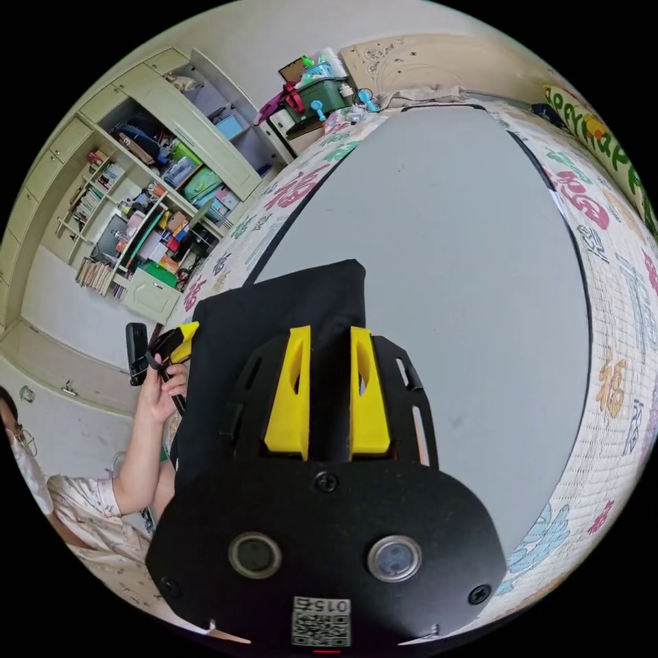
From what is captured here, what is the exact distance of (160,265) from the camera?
6.296ft

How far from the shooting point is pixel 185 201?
1.65m

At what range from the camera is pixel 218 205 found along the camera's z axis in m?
2.06

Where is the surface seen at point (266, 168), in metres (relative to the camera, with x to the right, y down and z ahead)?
(-0.988, -2.600, 2.279)

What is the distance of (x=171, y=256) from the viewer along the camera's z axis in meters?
2.08

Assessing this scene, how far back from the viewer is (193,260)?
2.49 m

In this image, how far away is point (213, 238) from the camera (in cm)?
209.6

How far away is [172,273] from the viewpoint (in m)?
2.11

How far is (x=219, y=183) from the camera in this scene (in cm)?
185.4

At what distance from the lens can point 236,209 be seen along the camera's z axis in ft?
7.13

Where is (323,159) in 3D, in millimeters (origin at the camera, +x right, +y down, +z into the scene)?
(-25, -773, 650)
